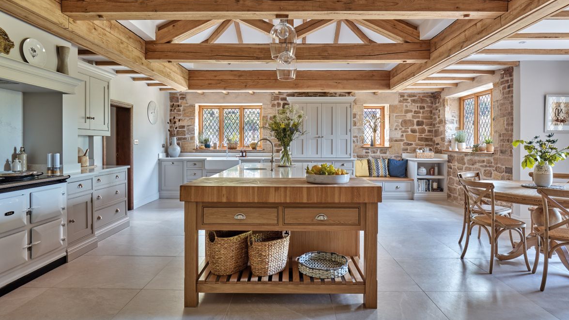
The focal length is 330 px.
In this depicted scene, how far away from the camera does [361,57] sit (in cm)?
446

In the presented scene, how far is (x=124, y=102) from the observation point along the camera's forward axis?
19.1 ft

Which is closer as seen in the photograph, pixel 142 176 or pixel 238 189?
pixel 238 189

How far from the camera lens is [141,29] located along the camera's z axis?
13.3ft

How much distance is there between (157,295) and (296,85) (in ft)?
14.5

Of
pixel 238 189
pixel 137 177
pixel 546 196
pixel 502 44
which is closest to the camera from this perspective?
pixel 238 189

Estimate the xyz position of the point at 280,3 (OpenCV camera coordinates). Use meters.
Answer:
(-0.04, -1.31, 2.78)

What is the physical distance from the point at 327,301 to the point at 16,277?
261 cm

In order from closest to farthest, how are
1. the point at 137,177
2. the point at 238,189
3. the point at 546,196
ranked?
the point at 238,189 → the point at 546,196 → the point at 137,177

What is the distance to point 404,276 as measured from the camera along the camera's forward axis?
309 cm

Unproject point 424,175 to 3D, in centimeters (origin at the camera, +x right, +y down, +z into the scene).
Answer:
(316, 34, 750)

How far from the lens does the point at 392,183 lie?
24.4ft

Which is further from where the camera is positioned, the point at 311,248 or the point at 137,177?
the point at 137,177

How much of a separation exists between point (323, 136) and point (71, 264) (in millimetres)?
5273

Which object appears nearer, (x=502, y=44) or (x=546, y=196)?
(x=546, y=196)

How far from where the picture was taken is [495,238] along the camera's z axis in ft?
10.8

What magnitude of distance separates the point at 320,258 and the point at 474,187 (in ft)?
6.22

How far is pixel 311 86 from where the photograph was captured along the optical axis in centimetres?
609

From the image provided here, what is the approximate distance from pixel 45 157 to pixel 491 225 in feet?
15.5

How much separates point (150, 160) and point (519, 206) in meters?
6.74

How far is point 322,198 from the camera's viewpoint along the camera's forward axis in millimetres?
2345

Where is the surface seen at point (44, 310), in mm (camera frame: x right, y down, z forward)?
(-1760, 1106, 2420)

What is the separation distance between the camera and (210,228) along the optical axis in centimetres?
242
